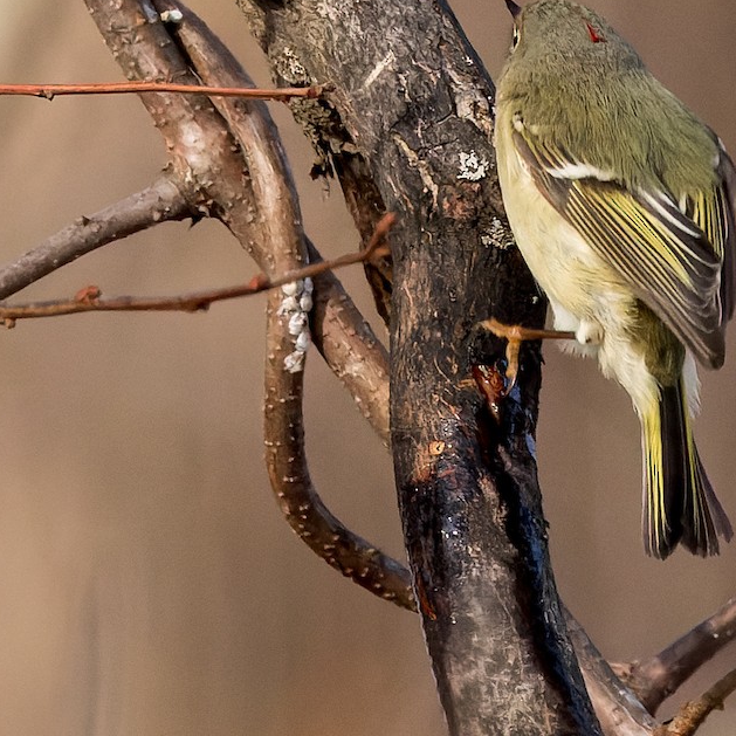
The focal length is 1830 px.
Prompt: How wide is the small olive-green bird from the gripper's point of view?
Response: 3.6 cm

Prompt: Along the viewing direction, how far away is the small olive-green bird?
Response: 30.1 cm

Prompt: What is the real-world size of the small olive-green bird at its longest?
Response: 9.5 cm

